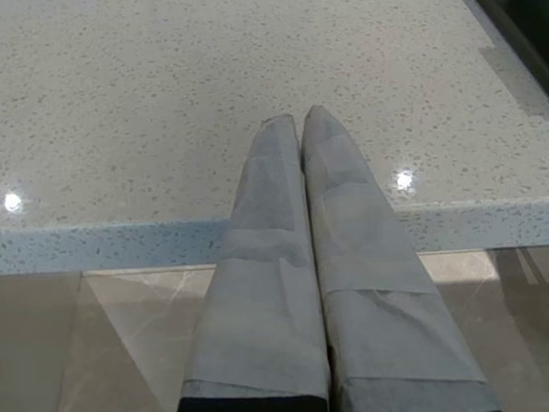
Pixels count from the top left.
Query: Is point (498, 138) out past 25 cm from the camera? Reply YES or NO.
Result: YES
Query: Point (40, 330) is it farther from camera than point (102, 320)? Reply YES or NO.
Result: NO
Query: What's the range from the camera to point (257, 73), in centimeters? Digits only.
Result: 40.1
